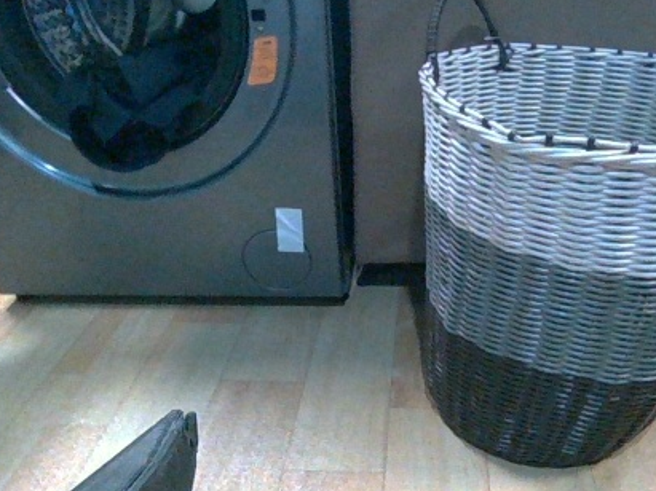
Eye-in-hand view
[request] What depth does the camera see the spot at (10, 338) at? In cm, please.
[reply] Approximately 107.1 cm.
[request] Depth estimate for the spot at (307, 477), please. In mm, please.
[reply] Approximately 781 mm.
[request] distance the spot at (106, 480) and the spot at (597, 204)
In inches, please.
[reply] Approximately 21.7 in.
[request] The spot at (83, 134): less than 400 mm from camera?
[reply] No.
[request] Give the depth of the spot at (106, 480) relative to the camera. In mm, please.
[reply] Approximately 84 mm.
